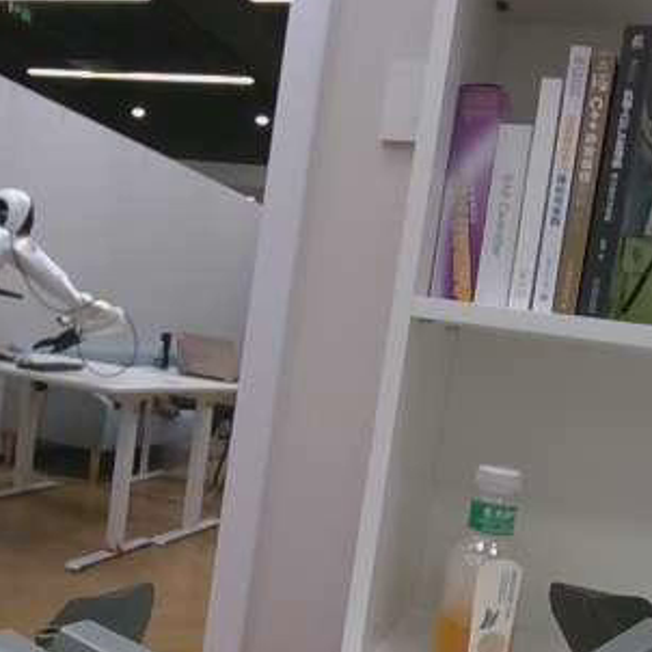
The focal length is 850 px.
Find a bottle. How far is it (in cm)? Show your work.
Pixel: (482, 592)
Endpoints: (447, 565), (521, 577)
Size in the image = √((521 - 447)² + (577 - 565)²) = 75 px
Physical size ≈ 6.5 cm
Depth = focal length · physical size / size in the image = 850 · 6.5 / 75 = 73.7 cm
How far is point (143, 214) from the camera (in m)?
5.368
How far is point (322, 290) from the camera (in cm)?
102.8
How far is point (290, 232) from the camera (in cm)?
102.8
